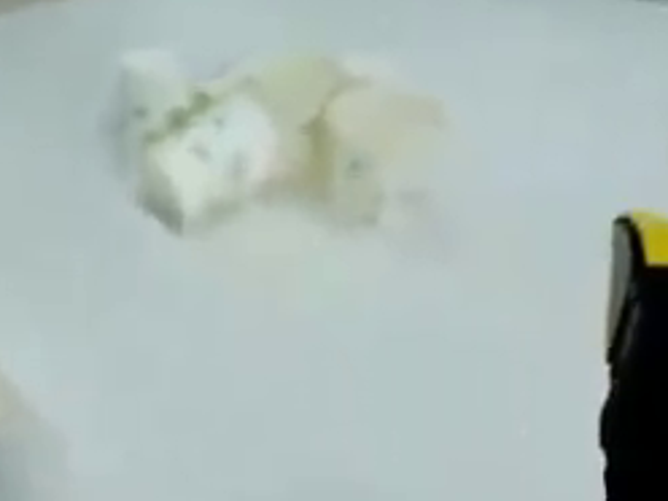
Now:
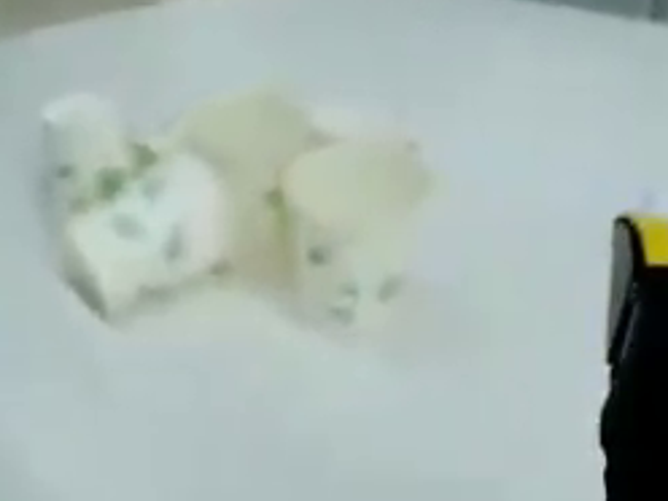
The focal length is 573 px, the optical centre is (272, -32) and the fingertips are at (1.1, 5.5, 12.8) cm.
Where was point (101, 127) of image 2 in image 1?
[170, 75]
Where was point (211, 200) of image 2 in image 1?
[265, 131]
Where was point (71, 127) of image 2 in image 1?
[147, 74]
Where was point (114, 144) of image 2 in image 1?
[180, 88]
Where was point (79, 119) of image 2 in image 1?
[154, 67]
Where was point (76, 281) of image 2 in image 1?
[152, 201]
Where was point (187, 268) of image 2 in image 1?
[245, 185]
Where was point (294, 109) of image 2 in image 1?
[328, 60]
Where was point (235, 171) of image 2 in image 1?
[281, 108]
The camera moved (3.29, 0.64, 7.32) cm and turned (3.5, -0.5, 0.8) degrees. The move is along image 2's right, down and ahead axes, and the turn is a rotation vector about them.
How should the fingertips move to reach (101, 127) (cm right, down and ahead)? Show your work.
In image 1: (170, 75)
Lens distortion: too large to triangulate
Estimated depth ≈ 30.7 cm
Right of the camera ≈ -9.7 cm
Down from the camera ≈ 9.1 cm
From the fingertips = (right, down, depth) - fingertips = (-9.7, 9.1, 30.7) - (1.1, 5.5, 12.8) = (-10.8, 3.6, 17.9) cm
Between the fingers? no
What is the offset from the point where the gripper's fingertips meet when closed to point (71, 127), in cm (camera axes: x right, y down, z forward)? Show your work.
In image 1: (147, 74)
Lens distortion: too large to triangulate
Estimated depth ≈ 30.0 cm
Right of the camera ≈ -11.3 cm
Down from the camera ≈ 9.0 cm
From the fingertips = (right, down, depth) - fingertips = (-11.3, 9.0, 30.0) - (1.1, 5.5, 12.8) = (-12.4, 3.5, 17.2) cm
Between the fingers? no
